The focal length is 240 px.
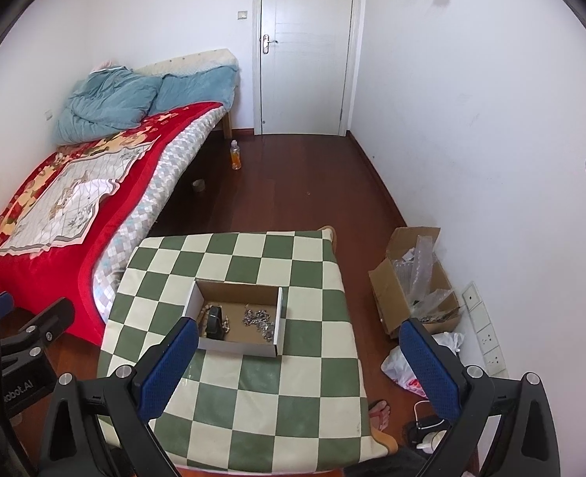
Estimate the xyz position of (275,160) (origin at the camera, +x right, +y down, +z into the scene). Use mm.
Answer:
(-137, -619, 1864)

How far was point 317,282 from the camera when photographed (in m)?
0.54

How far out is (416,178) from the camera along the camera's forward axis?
1107 mm

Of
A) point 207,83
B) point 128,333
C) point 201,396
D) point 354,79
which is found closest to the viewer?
point 201,396

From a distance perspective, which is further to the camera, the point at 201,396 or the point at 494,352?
the point at 494,352

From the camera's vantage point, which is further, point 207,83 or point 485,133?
point 207,83

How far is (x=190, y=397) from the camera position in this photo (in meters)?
0.34

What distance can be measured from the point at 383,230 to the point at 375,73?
1197 mm

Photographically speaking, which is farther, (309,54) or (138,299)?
(309,54)

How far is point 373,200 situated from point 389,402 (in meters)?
1.21

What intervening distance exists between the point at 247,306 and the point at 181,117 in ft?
4.67

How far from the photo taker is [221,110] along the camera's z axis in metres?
1.60

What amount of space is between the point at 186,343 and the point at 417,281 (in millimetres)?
991

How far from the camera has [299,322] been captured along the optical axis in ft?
1.54

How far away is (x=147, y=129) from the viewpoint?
4.228 ft

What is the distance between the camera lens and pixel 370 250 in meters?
1.22

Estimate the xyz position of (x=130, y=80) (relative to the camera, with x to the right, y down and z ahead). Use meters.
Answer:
(-1.387, -1.367, 1.378)

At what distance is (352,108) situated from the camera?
2.08 metres

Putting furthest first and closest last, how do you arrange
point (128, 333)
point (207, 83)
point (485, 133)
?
point (207, 83)
point (485, 133)
point (128, 333)

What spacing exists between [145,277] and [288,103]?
208.2 cm

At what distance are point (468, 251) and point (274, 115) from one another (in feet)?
6.76

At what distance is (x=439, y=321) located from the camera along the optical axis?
695mm

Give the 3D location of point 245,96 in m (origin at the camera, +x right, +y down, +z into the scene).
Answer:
(-0.449, -1.340, 1.970)
